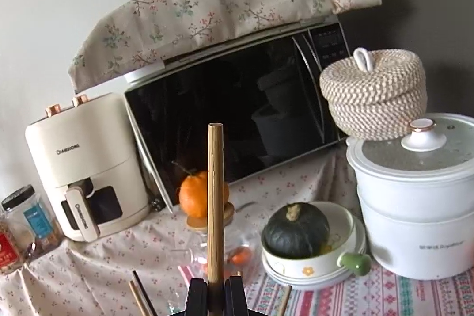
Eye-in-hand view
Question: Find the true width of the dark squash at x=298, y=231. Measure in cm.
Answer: 10.4cm

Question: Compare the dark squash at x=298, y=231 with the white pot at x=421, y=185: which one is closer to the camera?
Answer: the white pot

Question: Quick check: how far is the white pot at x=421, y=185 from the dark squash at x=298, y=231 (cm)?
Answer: 19.6cm

